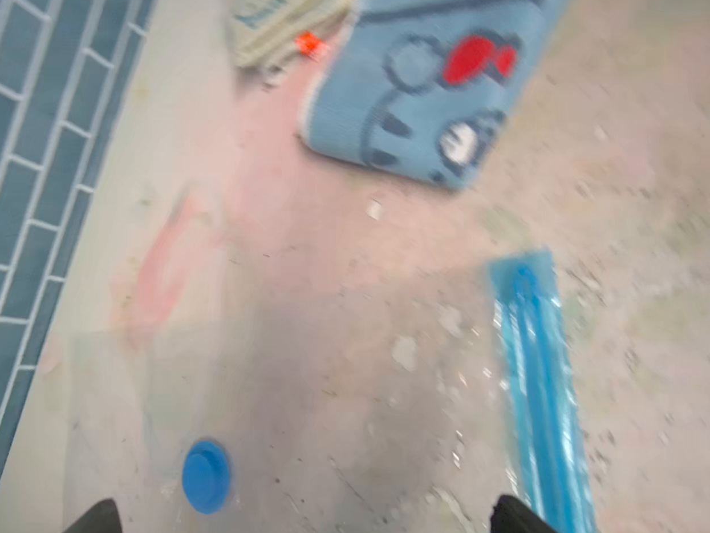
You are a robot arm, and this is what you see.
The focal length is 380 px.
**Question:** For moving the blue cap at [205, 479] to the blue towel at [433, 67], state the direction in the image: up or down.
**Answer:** up

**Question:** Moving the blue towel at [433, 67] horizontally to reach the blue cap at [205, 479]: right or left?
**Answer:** left

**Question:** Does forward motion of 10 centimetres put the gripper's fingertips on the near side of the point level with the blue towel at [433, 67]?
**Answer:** yes

